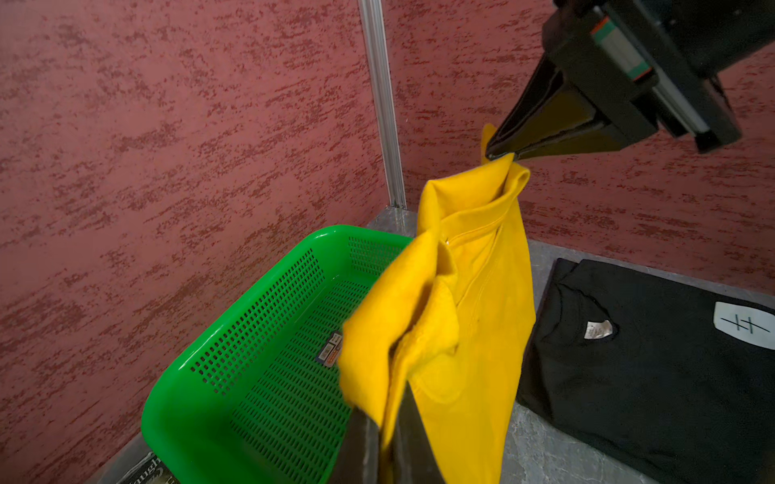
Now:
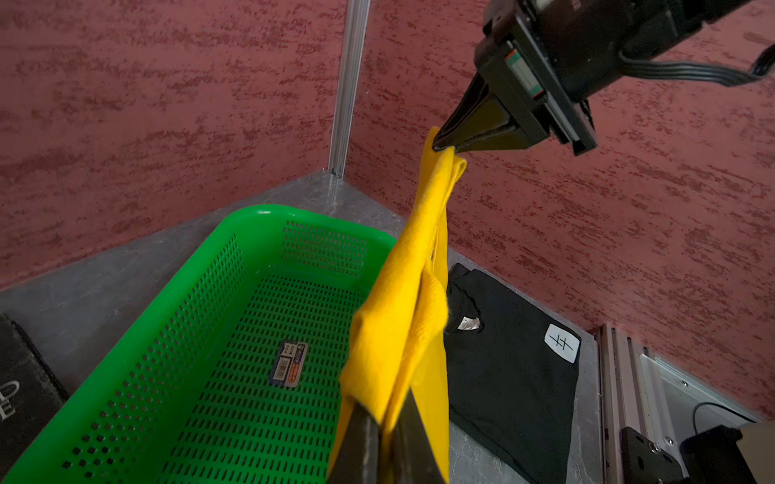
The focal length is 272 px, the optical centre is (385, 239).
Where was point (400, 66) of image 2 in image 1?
[431, 82]
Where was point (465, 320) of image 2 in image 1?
[591, 325]
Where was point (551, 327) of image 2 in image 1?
[720, 306]
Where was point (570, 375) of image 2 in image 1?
[774, 368]
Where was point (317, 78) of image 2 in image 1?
[358, 130]
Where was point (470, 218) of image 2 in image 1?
[557, 203]
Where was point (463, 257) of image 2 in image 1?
[562, 249]
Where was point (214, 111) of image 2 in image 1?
[286, 198]
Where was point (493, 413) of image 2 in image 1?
[672, 442]
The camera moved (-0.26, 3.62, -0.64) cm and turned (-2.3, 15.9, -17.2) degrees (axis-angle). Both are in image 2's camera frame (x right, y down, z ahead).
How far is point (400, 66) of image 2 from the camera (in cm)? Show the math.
Same point in image 1: (431, 82)
Lens distortion: small, but non-square pixels can throw off triangulation
Depth ≈ 59.1 cm
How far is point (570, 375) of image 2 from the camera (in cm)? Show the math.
Same point in image 1: (774, 368)
Lens distortion: small, but non-square pixels can throw off triangulation
Depth ≈ 42.9 cm
